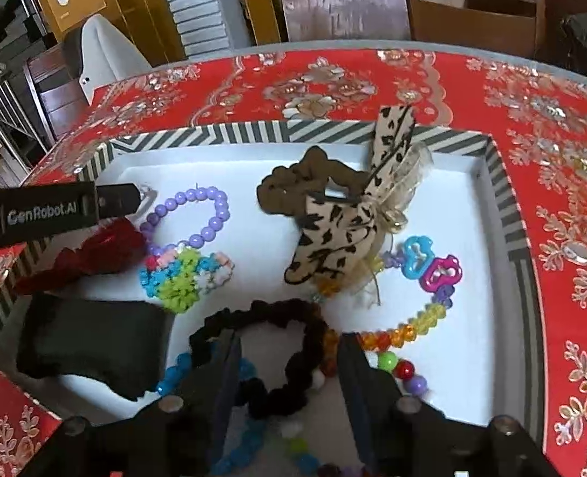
Say the depth of the surface at (156,106). Round it.
The camera is 41 centimetres from the surface at (156,106).

Check which of the surface at (404,273) and the surface at (532,352) is farther from the camera.
That's the surface at (404,273).

Give me the range from the camera to the surface at (553,191). Round it.
The camera is 20 centimetres from the surface at (553,191).

The surface at (192,306) or the surface at (307,39): which one is farther away from the camera?
Farther: the surface at (307,39)

For the log: distance between the surface at (553,191) and the surface at (156,106)? Round it.
About 47 centimetres apart.

I want to know how far the surface at (9,155) is from the camera. Round it.
That's 165 centimetres.

The surface at (9,155) from the surface at (532,352), distance? Round it.
Just about 270 centimetres.

